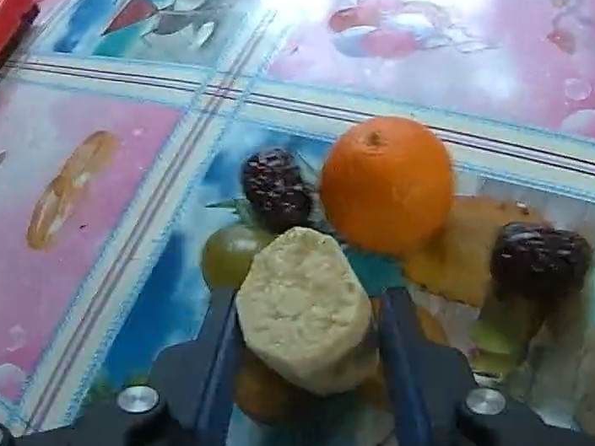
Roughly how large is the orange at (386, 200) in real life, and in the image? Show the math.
Real size ≈ 3.5 cm
Endpoints: (386, 117), (386, 254)
Size in the image = 254 - 117 = 137 px
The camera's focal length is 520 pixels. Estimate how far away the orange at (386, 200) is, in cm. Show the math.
Depth = focal length × real size / size in the image = 520 × 3.5 / 137 = 13.3 cm
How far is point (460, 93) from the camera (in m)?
0.167
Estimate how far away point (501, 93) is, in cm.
16.3
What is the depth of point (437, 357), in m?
0.091
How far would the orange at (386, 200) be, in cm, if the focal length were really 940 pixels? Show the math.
Depth = focal length × real size / size in the image = 940 × 3.5 / 137 = 24.0 cm
